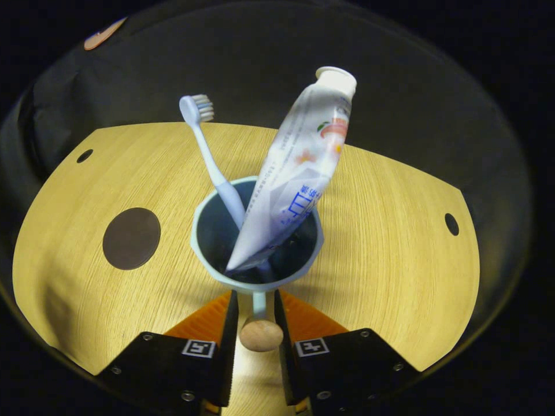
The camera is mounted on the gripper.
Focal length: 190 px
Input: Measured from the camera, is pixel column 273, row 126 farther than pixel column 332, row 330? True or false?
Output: true
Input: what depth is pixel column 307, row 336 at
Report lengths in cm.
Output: 7.4
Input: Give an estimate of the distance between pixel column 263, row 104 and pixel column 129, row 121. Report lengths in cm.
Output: 38.7
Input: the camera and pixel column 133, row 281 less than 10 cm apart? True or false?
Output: false
